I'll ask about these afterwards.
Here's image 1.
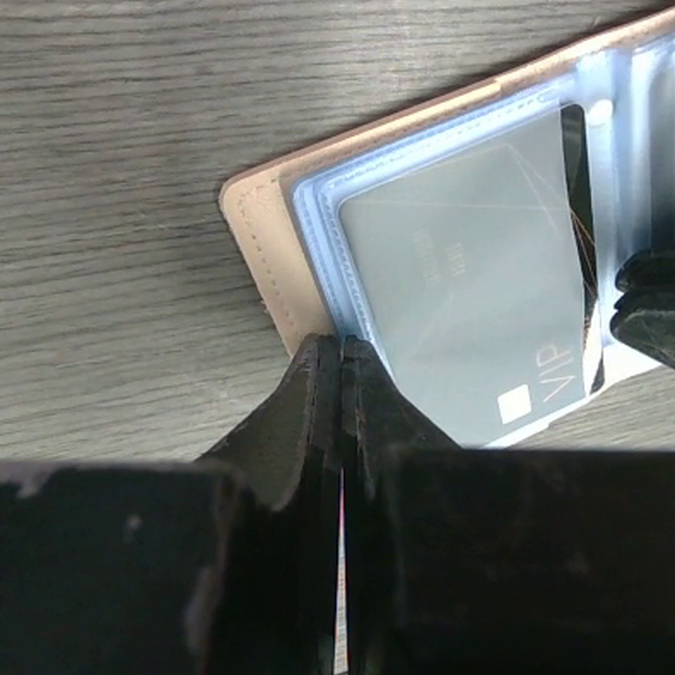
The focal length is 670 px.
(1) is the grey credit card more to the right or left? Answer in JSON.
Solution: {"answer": "right"}
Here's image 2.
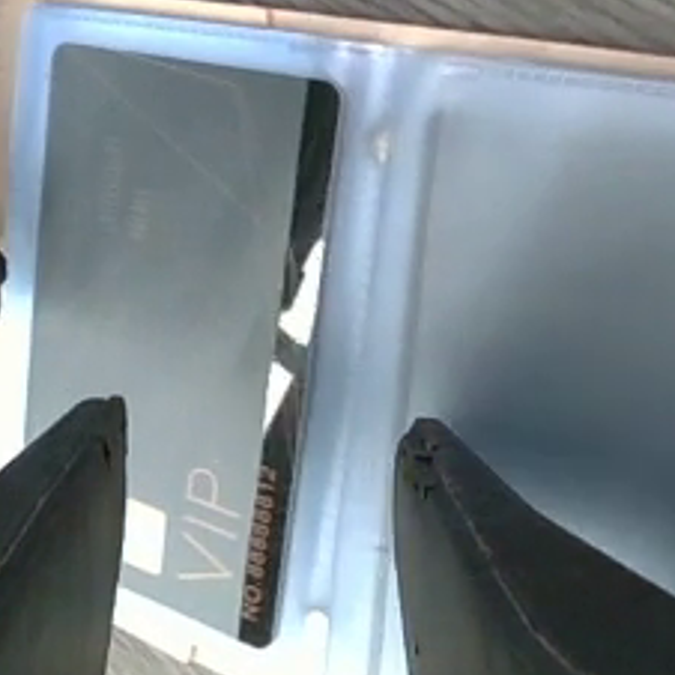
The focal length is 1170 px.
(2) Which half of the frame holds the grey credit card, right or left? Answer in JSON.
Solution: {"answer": "left"}
